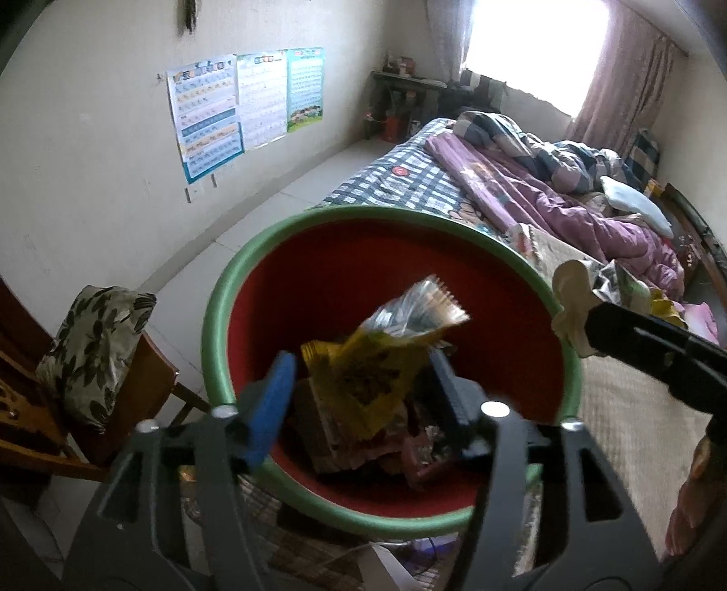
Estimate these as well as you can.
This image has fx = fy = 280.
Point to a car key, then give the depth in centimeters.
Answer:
Car key not found.
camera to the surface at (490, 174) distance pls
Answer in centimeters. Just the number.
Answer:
113.0
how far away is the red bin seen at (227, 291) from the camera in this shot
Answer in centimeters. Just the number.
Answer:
14.3
